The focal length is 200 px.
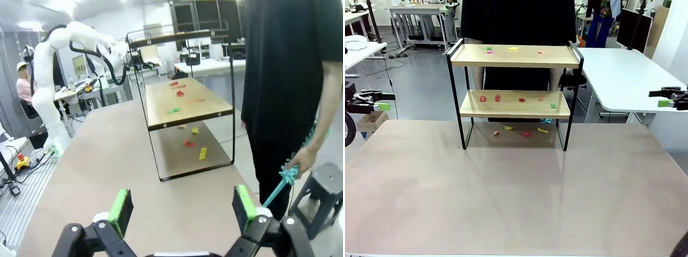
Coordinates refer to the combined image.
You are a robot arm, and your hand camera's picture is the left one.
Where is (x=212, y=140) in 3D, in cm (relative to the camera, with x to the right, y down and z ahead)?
(15.4, 2.0, 63.1)

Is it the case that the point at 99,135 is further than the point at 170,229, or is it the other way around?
the point at 99,135

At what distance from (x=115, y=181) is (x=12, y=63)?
164.68 inches

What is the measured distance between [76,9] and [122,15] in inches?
48.06

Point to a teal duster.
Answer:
[287, 174]

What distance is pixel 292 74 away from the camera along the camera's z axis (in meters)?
0.46

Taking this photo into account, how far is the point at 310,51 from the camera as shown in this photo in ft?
1.29

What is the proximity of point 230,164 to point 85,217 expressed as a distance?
0.41 m

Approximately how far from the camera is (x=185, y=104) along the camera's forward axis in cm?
50.8

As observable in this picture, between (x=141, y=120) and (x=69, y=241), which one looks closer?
(x=69, y=241)

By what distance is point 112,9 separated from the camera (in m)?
4.08

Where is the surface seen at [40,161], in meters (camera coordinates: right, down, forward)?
(-0.753, 0.166, 1.005)

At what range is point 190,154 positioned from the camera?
590 millimetres

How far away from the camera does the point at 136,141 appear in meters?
0.74

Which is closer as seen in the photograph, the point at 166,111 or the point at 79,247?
the point at 79,247

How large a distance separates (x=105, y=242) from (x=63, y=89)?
3351 mm

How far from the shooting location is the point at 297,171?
1.748 feet

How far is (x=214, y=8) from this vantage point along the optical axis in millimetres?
4631
